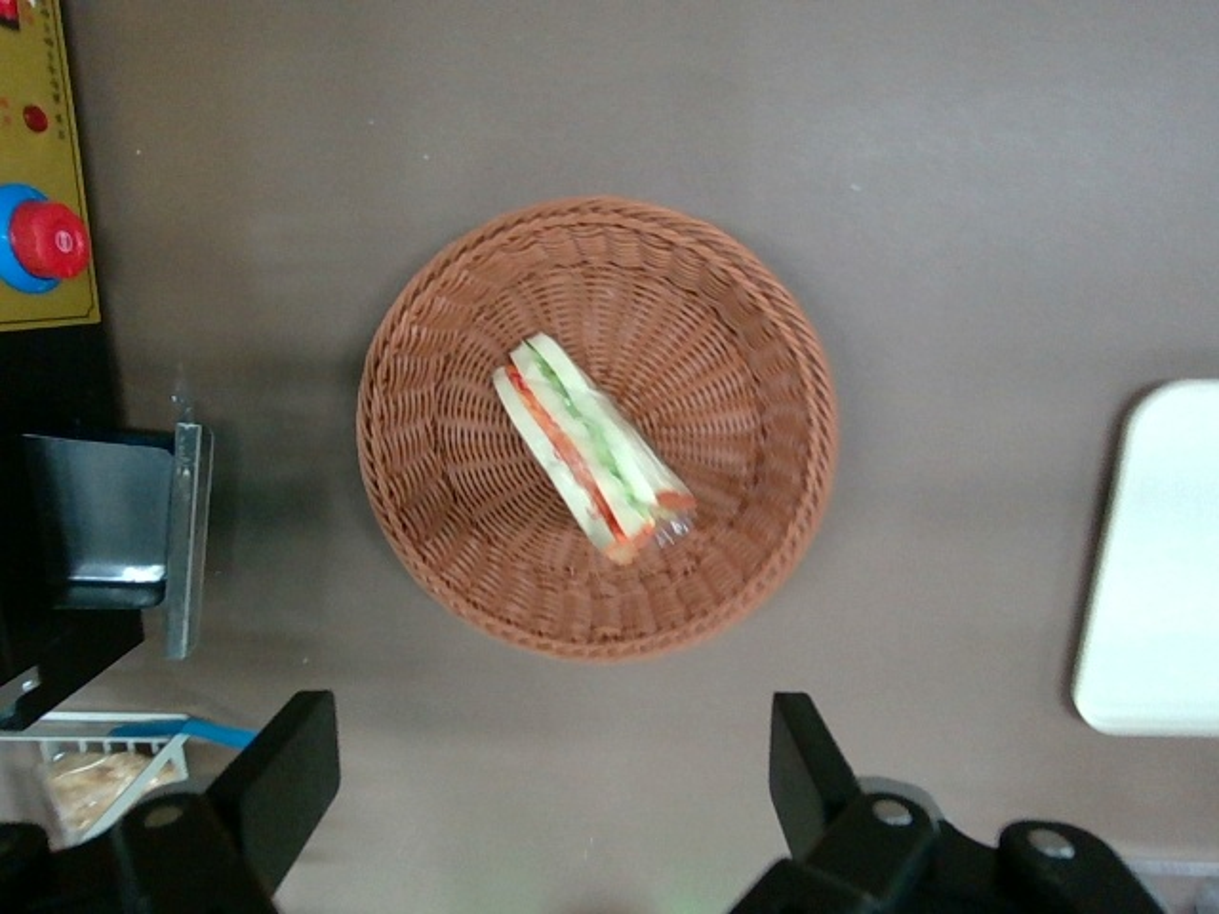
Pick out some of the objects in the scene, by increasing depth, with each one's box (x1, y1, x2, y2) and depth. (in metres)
1. wrapped sandwich: [493, 335, 695, 564]; 0.393 m
2. metal bracket: [164, 423, 213, 659]; 0.427 m
3. brown wicker basket: [358, 198, 836, 661]; 0.470 m
4. white plastic tray: [1074, 381, 1219, 735]; 0.540 m
5. packaged food: [42, 752, 185, 844]; 0.558 m
6. white plastic basket: [0, 712, 190, 845]; 0.571 m

